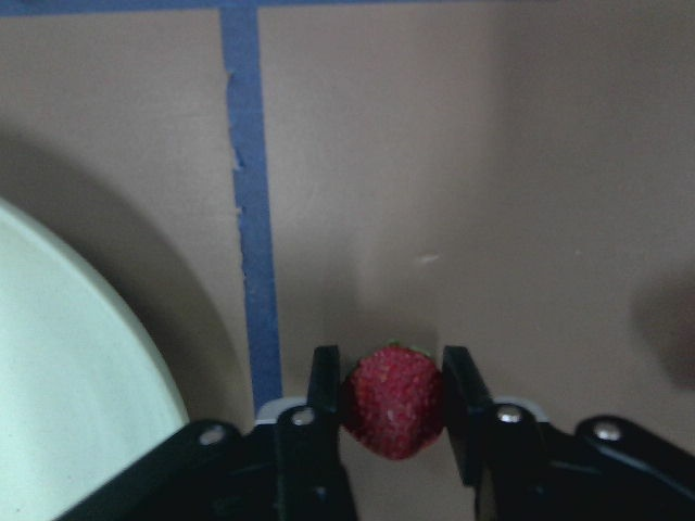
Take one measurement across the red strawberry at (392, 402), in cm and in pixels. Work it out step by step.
Actual size ≈ 3.2 cm
Endpoints: (392, 343), (392, 458)
Size in pixels = 458 − 343 = 115 px
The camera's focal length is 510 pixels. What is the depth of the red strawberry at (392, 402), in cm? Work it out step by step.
Depth = focal length × actual size / size in pixels = 510 × 3.2 / 115 = 14.2 cm
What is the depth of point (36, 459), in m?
0.167
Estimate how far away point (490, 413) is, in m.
0.116
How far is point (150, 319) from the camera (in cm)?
15.5
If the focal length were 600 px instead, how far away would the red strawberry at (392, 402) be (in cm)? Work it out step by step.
Depth = focal length × actual size / size in pixels = 600 × 3.2 / 115 = 16.7 cm
